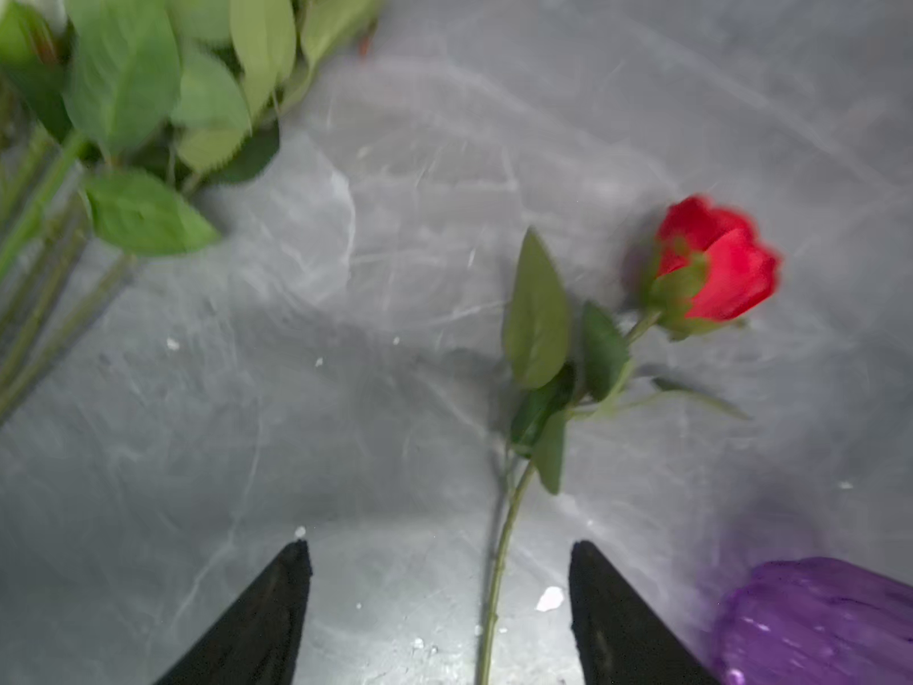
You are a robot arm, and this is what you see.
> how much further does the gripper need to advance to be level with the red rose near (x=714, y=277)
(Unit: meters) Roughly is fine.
around 0.11 m
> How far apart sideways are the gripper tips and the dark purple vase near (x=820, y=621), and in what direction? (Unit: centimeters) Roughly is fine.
right by 15 cm
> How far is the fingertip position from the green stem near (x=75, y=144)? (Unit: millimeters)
around 215 mm
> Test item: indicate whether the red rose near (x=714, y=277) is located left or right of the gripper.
right
